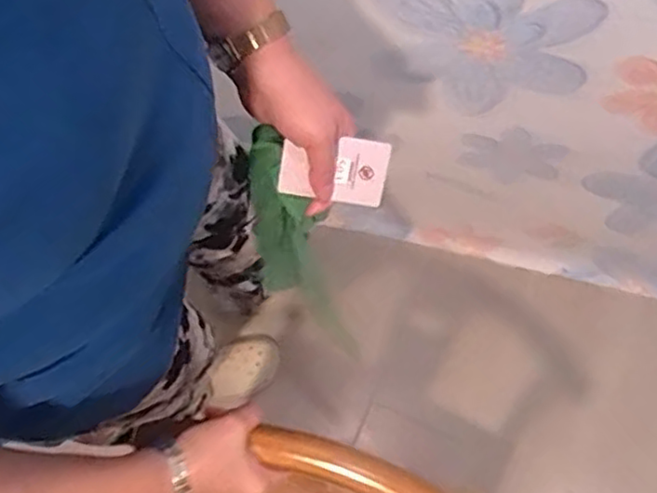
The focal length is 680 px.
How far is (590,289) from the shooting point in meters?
1.292

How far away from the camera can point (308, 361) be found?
124.8cm

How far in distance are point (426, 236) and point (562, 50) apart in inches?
21.47

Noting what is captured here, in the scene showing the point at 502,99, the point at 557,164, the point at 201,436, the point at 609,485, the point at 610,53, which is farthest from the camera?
the point at 609,485

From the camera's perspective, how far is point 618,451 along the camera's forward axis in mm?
1201

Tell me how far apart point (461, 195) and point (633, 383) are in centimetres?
47.1

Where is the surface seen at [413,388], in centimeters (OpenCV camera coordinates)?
(15.7, 26.2, 126.2)

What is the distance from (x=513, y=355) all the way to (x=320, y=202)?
0.858 meters

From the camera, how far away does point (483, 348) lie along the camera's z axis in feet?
4.210

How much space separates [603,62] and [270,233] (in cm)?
48.0

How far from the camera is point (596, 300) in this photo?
1.288 metres

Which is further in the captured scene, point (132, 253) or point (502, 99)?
point (502, 99)

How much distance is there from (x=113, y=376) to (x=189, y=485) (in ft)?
0.334

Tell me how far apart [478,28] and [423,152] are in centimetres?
31.2

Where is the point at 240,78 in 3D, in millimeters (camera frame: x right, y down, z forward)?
(-63, -121, 492)

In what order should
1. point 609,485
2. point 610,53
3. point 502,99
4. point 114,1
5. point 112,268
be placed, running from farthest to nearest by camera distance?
1. point 609,485
2. point 502,99
3. point 610,53
4. point 112,268
5. point 114,1

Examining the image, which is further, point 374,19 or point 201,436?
point 374,19

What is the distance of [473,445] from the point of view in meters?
1.225

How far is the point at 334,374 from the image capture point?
1.254 m

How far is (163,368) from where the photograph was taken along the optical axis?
625mm

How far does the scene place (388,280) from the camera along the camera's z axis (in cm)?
130.8

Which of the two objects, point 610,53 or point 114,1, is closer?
point 114,1

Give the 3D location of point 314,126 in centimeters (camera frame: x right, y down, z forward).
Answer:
(-1.0, -8.6, 48.9)
